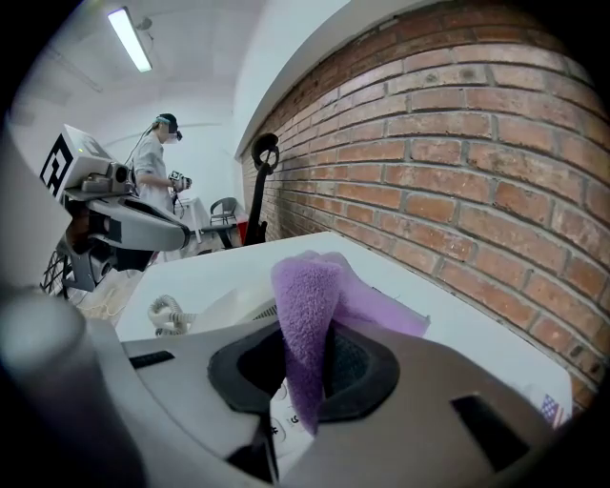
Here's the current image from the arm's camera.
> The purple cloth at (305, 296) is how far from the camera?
0.08 m
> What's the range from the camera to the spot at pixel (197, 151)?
2.09 m
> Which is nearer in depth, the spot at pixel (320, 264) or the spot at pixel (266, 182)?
the spot at pixel (320, 264)
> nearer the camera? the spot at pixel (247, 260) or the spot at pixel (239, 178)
the spot at pixel (247, 260)
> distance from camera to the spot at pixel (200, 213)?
2.58 m
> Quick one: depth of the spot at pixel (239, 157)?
2.46 m
